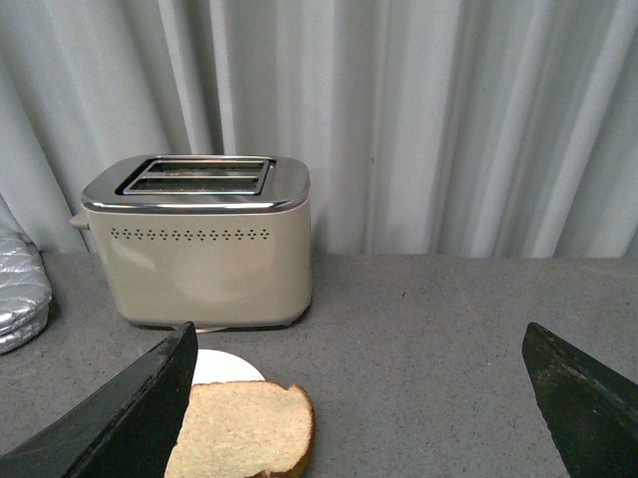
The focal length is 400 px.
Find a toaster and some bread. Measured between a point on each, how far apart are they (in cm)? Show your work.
Toaster: at (202, 236), depth ≈ 42.0 cm
Bread: at (244, 428), depth ≈ 36.2 cm
Difference across the image ≈ 18.6 cm
Depth difference = 42.0 - 36.2 = 5.8 cm
Straight-line distance = sqrt(difference across the image^2 + depth difference^2) = sqrt(18.6^2 + 5.8^2) = 19.5 cm
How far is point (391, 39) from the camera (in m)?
0.549
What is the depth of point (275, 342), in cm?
49.1
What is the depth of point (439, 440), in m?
0.377
